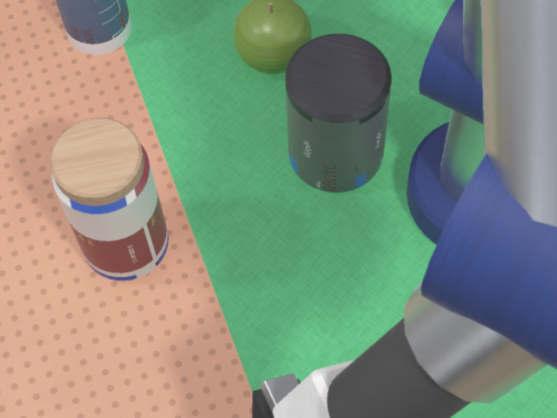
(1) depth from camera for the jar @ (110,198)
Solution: Close to 71.5 centimetres.
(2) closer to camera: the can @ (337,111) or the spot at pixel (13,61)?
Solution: It looks like the can @ (337,111) is nearer.
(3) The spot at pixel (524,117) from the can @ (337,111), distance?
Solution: About 35.4 centimetres apart.
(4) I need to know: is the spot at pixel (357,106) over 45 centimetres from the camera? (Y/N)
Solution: Y
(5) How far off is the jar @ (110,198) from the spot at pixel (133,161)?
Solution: Just about 2.8 centimetres.
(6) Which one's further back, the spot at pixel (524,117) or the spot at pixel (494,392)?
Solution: The spot at pixel (494,392) is more distant.
